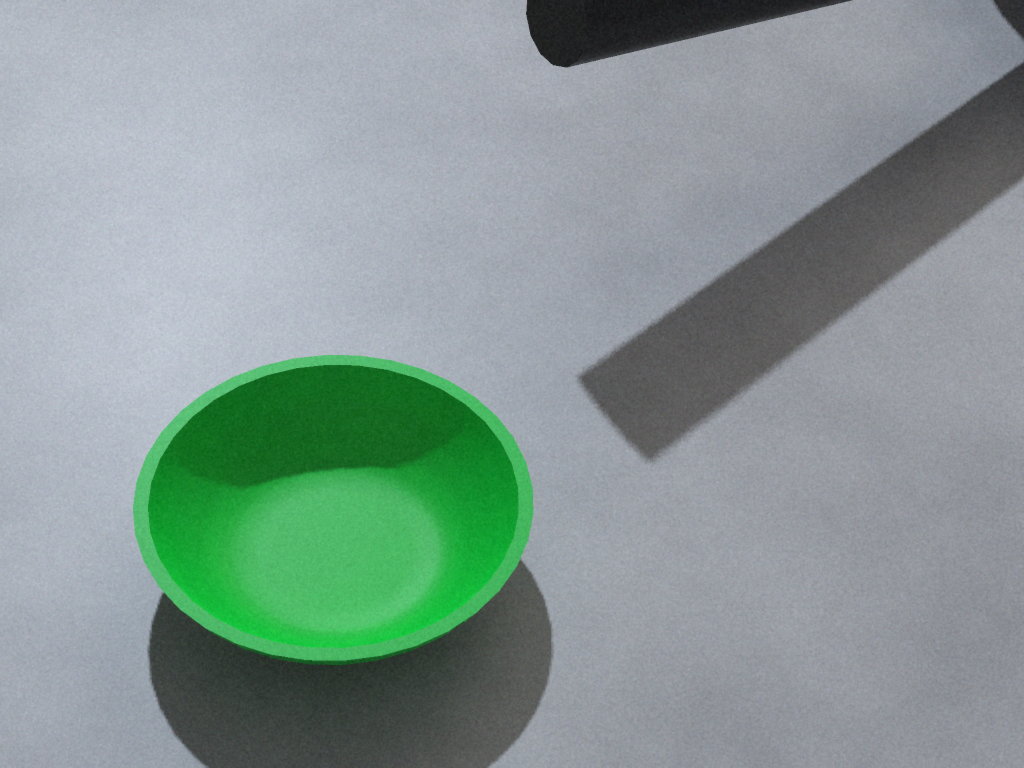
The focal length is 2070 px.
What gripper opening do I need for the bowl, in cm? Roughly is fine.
Around 8 cm, I'd say.
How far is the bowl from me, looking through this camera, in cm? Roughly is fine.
Looks like 44 cm.
